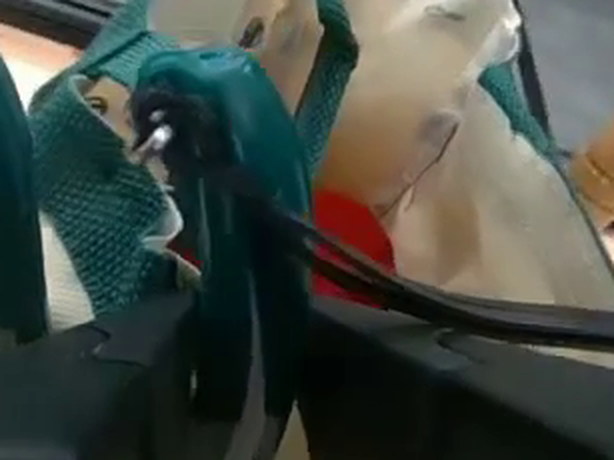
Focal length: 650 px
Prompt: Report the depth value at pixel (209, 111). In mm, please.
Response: roughly 84mm

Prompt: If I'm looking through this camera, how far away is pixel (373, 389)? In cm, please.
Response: roughly 7.7cm

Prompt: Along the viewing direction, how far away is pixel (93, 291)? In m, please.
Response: roughly 0.106m

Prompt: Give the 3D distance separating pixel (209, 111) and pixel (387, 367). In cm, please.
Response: roughly 3.8cm

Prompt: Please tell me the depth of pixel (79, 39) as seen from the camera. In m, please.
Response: roughly 0.324m

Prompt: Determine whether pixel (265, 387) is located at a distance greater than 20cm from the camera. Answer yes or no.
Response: no

